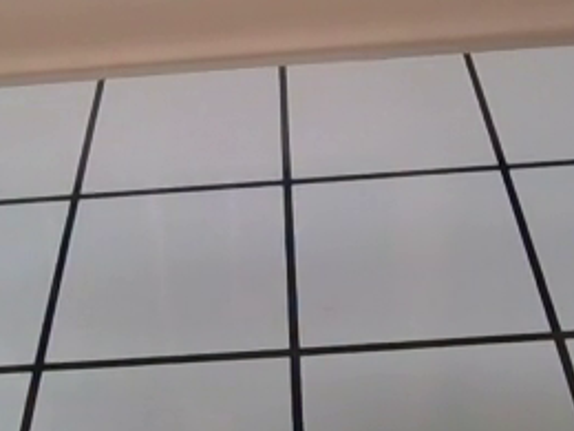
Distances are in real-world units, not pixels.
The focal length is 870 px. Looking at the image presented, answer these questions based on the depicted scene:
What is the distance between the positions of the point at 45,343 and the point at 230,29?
0.232 m

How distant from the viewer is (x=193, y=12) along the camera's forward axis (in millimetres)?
495

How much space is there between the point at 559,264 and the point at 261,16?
0.756 feet

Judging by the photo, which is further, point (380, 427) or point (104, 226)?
point (104, 226)

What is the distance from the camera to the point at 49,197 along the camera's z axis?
16.14 inches

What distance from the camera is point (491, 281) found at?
353 millimetres

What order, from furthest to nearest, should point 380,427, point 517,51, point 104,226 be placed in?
point 517,51 > point 104,226 > point 380,427

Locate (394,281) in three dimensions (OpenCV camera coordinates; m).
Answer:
(0.044, 0.027, 0.357)

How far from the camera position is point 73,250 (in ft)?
1.253

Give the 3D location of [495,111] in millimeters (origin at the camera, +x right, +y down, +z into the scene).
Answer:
(103, -51, 437)

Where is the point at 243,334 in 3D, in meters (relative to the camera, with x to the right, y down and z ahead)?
(-0.017, 0.047, 0.341)

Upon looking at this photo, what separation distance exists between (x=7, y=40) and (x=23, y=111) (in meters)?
0.065

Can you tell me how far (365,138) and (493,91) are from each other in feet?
0.245

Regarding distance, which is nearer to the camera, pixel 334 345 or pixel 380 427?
pixel 380 427

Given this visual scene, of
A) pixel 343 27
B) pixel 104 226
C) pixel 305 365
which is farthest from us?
pixel 343 27

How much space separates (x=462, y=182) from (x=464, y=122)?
4.5 centimetres

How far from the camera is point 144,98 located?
1.526ft

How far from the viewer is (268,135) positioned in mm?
434

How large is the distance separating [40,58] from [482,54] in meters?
0.253

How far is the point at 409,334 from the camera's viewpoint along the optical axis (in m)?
0.336

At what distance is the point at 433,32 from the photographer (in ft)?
1.665

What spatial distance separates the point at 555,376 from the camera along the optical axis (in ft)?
1.041
